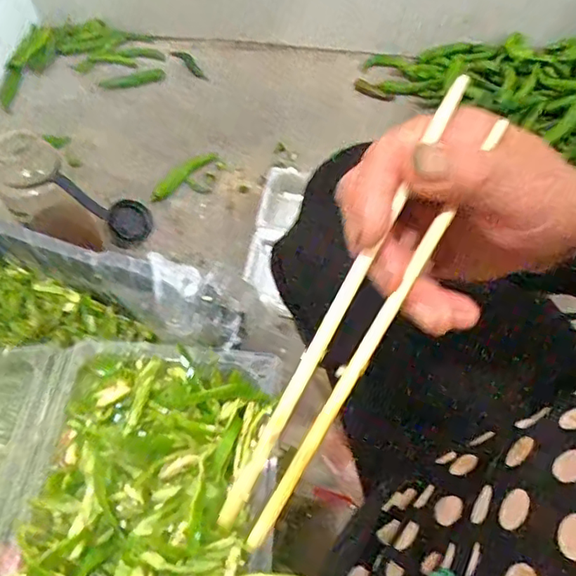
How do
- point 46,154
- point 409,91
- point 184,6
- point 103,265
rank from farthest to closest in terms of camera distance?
point 184,6 → point 409,91 → point 46,154 → point 103,265

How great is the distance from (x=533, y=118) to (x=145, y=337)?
2.936ft

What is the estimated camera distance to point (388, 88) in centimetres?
112.5

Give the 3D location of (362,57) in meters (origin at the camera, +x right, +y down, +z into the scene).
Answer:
(0.162, -0.498, 1.186)

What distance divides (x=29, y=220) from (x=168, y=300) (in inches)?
11.02

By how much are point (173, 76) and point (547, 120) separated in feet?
2.522

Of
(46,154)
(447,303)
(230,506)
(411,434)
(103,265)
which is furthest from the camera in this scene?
(46,154)

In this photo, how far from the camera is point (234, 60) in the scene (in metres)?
1.158

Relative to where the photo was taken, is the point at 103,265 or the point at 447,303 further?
the point at 103,265

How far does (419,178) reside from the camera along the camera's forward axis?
209mm

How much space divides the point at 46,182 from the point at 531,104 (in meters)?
0.916

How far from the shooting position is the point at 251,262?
2.742 feet

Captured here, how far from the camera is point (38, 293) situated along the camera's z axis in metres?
0.634

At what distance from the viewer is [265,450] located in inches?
8.00

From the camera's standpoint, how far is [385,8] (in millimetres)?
1138

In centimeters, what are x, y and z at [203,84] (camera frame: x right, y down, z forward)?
(-17.8, -42.6, 115.0)

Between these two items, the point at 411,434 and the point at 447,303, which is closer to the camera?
the point at 447,303

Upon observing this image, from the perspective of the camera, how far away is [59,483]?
253 mm

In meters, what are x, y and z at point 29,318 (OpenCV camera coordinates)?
(-0.288, 0.034, 0.611)

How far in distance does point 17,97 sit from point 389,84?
0.768 meters

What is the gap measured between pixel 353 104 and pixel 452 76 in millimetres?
209

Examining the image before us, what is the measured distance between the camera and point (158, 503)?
9.64 inches

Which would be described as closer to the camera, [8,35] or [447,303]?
[447,303]
